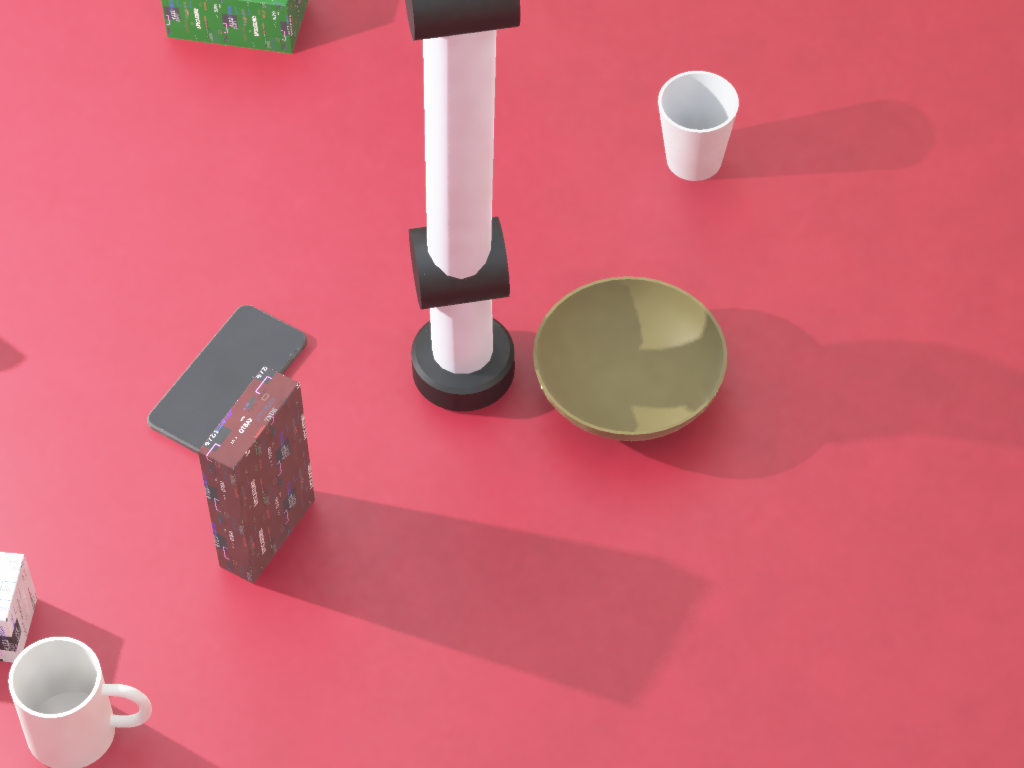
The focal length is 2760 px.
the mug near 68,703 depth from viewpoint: 230 cm.
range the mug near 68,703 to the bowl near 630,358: 59 cm.
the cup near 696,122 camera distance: 262 cm.
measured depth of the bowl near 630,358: 249 cm.
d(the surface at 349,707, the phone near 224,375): 35 cm.
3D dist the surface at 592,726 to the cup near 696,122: 64 cm.
